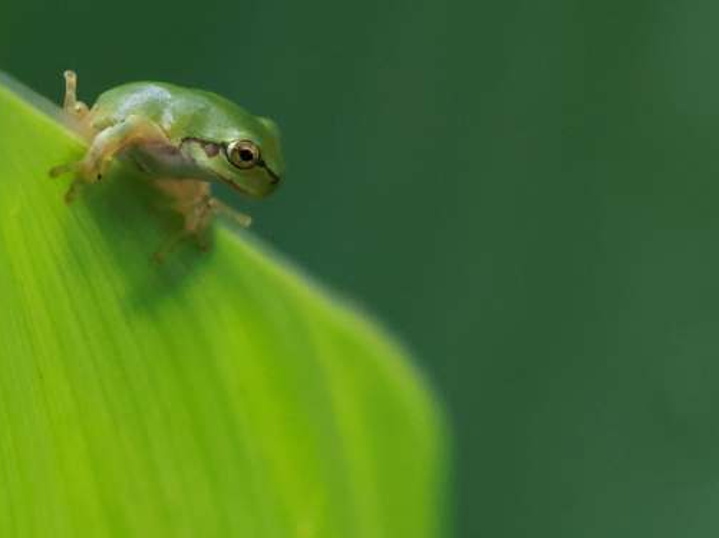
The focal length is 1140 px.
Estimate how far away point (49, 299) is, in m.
0.063
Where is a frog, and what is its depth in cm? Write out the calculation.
Position in the image: (175, 149)
Edges: (66, 118), (283, 180)
Apparent span = √((283 − 66)² + (180 − 118)²) = 226 px
Real span ≈ 1.7 cm
Depth = focal length × real span / apparent span = 1140 × 1.7 / 226 = 8.6 cm
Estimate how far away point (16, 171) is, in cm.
6.0
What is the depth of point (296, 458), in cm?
7.9
